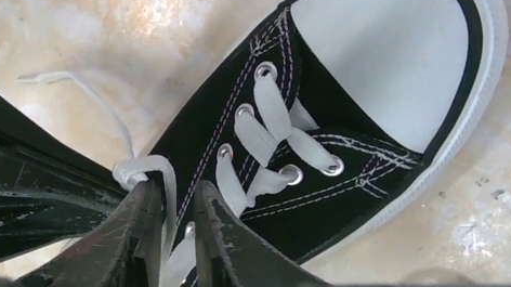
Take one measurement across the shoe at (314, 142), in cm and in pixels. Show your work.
Actual span ≈ 8.7 cm
Endpoints: (231, 52), (386, 220)
Span in the image = √((386 - 231)² + (220 - 52)²) = 229 px
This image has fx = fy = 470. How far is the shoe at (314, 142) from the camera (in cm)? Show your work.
Depth = focal length × actual span / span in the image = 470 × 8.7 / 229 = 17.9 cm
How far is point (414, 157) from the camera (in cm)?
16.1
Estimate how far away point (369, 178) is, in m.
0.167
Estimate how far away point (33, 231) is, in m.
0.158
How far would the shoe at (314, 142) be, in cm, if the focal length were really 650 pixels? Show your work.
Depth = focal length × actual span / span in the image = 650 × 8.7 / 229 = 24.7 cm
